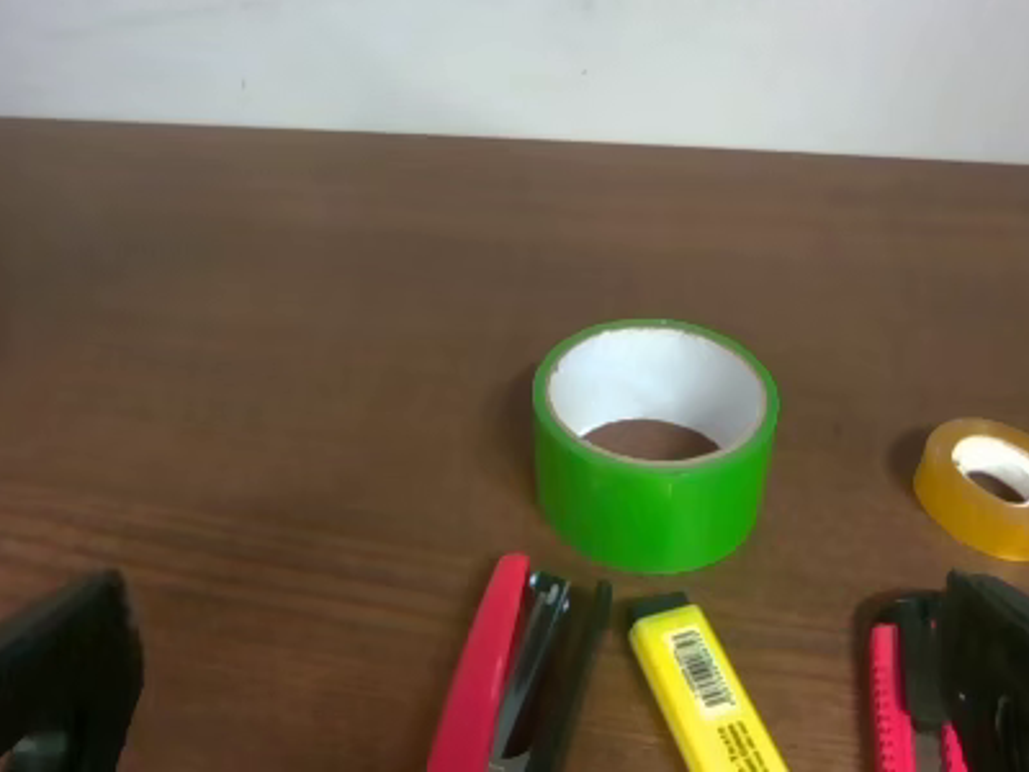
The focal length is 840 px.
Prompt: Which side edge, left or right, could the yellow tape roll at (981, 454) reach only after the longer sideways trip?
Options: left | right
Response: left

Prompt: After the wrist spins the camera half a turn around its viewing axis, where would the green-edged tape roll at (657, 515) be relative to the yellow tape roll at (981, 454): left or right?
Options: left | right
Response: right

